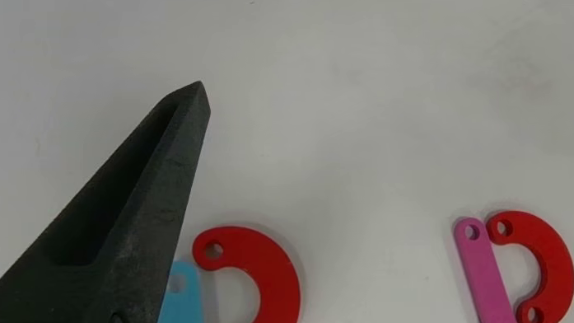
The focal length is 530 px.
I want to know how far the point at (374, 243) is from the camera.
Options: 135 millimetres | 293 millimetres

293 millimetres

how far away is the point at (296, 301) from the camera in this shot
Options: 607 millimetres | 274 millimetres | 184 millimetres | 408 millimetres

274 millimetres

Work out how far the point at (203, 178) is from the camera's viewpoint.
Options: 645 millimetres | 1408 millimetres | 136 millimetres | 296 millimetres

296 millimetres

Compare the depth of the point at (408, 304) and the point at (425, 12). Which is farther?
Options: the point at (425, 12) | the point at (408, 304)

the point at (425, 12)

